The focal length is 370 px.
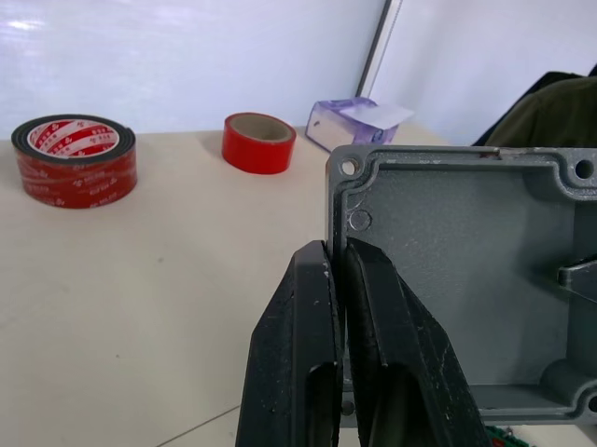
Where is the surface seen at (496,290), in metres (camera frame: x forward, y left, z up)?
(0.109, -0.060, -0.021)

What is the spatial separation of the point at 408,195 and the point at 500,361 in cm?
5.9

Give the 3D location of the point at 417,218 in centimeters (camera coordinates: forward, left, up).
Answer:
(10.6, -3.4, 0.1)

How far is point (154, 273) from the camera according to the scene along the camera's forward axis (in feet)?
1.012

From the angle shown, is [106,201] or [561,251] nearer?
[561,251]

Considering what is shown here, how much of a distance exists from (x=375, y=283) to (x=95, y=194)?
0.350 meters

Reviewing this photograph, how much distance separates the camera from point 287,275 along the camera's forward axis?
0.259ft

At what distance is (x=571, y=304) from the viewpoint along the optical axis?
0.362ft

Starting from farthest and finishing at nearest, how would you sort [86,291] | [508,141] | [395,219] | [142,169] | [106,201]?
[508,141]
[142,169]
[106,201]
[86,291]
[395,219]

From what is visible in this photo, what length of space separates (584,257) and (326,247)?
0.260ft

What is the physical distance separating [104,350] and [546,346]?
0.251m

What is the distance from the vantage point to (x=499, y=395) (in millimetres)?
107

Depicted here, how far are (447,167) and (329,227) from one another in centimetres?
3.7

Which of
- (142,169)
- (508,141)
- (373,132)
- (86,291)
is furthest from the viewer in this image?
(508,141)

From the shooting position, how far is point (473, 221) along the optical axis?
4.21 inches

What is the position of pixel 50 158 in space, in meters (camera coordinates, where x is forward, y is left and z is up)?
(0.330, 0.224, 0.056)

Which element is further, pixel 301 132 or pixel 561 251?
pixel 301 132

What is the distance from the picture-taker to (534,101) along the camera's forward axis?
2.462 ft

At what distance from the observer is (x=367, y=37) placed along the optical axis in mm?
868

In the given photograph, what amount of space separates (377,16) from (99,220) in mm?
783

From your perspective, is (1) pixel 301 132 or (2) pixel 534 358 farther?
(1) pixel 301 132

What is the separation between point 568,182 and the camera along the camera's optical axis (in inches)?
3.76

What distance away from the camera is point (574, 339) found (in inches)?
4.31
